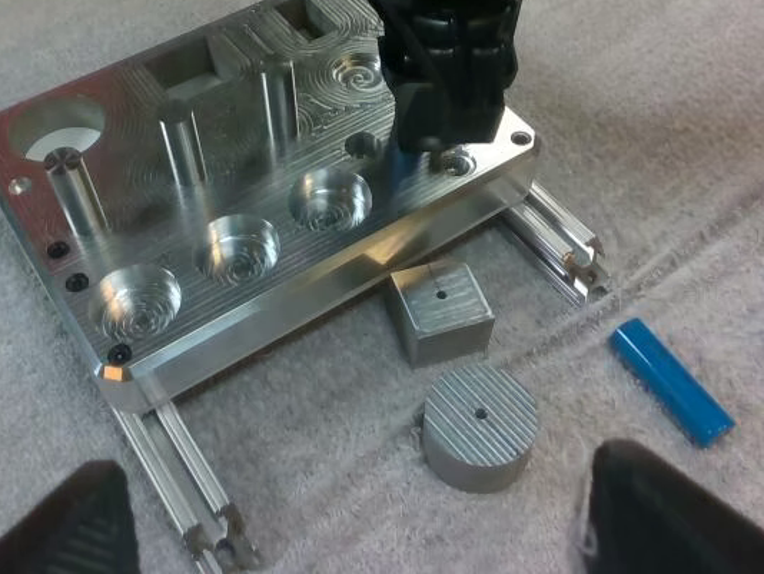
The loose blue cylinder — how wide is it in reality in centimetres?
1.8 centimetres
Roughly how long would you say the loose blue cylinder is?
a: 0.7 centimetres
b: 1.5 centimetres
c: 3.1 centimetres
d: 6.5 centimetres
d: 6.5 centimetres
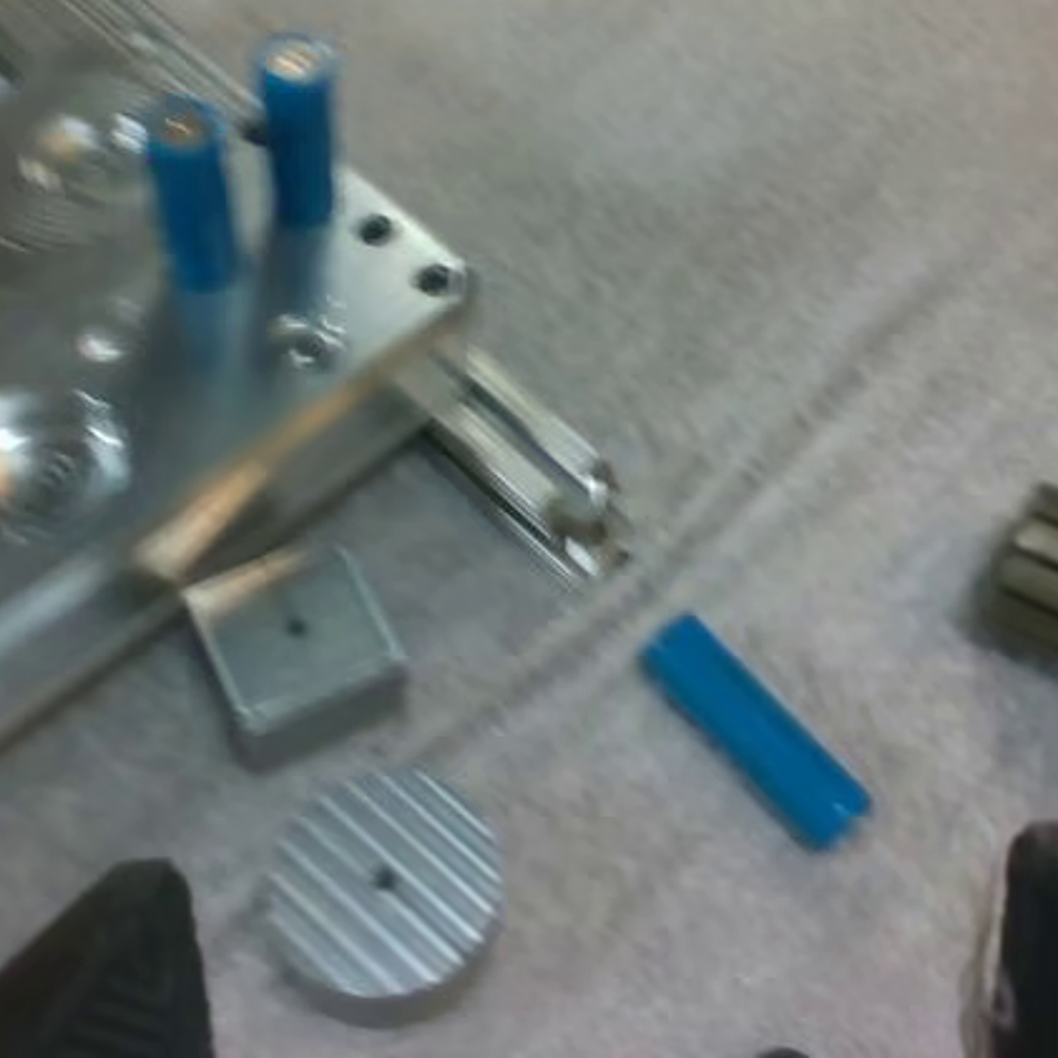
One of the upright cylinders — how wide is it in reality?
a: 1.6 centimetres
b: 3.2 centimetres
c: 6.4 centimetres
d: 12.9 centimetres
a: 1.6 centimetres
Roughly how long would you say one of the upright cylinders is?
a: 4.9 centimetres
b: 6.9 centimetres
a: 4.9 centimetres
